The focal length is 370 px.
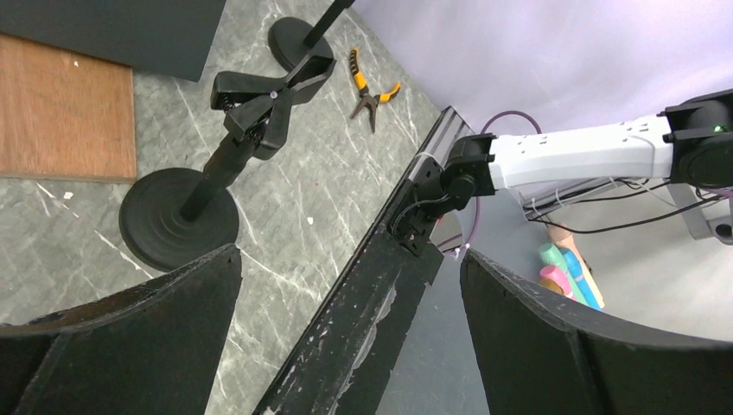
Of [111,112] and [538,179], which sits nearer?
[111,112]

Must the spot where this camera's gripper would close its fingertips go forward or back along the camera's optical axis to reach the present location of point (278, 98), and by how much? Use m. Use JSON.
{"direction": "forward", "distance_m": 0.063}

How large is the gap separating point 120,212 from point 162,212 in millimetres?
34

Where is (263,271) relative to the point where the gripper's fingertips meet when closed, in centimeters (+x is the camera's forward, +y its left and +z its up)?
(26.1, 10.6, -5.1)

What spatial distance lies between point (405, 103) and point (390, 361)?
1.514 ft

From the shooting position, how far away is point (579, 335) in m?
0.068

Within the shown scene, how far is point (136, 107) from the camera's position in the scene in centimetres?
38.7

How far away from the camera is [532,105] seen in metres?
0.738

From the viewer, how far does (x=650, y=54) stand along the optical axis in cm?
60.7

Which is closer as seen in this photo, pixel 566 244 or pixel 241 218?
pixel 241 218

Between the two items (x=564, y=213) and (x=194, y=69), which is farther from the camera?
(x=564, y=213)

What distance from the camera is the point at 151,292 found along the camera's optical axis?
93 mm

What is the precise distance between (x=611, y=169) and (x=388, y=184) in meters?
0.298

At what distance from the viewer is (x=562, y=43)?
25.45 inches

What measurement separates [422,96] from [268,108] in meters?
0.591

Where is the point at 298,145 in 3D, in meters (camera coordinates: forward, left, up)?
(0.506, 0.091, 0.087)

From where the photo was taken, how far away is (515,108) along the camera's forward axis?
756 millimetres

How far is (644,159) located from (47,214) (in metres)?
0.582

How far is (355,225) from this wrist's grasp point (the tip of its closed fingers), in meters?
0.368

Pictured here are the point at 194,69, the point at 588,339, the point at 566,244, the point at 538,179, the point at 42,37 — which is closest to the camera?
the point at 588,339

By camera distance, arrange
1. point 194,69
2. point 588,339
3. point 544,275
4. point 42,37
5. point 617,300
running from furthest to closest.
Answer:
point 617,300 > point 544,275 > point 194,69 > point 42,37 > point 588,339

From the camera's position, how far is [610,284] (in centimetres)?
103.3

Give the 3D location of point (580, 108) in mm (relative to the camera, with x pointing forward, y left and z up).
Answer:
(702, -408, 192)

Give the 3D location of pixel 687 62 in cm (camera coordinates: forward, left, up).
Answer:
(59.5, -51.9, 23.7)

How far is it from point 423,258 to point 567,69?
44.0cm

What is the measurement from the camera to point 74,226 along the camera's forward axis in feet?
1.045

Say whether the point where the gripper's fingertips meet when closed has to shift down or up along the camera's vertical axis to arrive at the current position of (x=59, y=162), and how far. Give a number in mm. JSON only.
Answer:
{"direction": "up", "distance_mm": 58}
